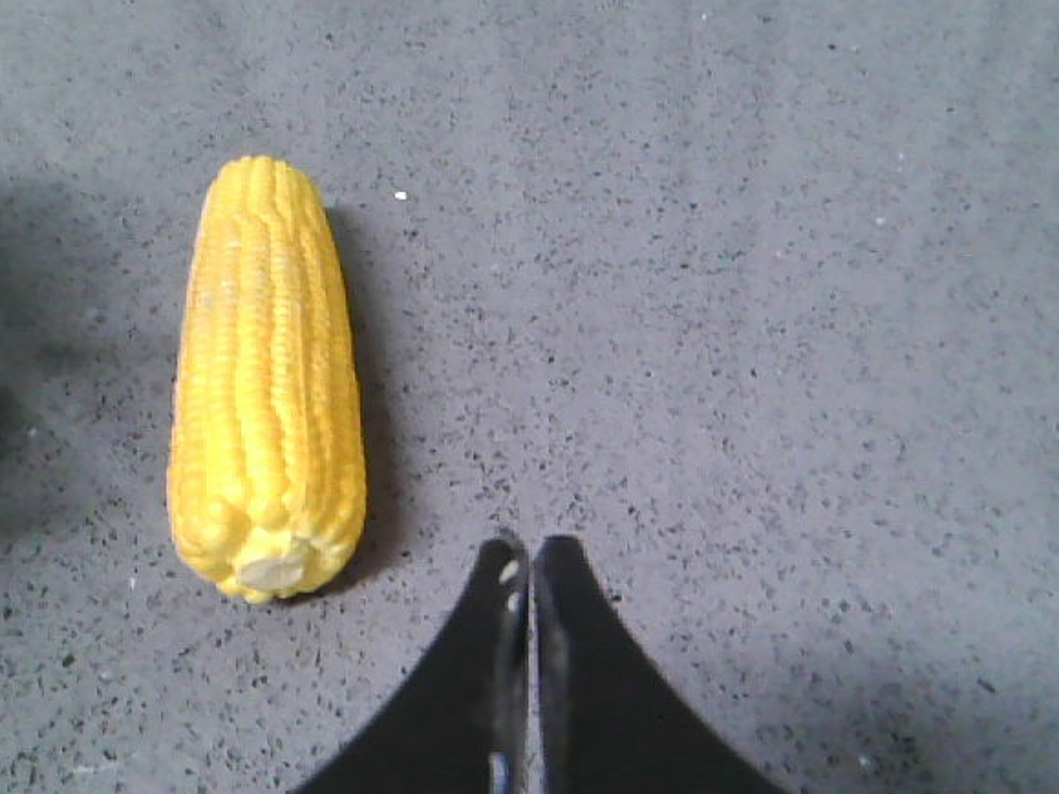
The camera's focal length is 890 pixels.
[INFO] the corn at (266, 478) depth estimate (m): 0.22
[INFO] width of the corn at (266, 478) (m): 0.05
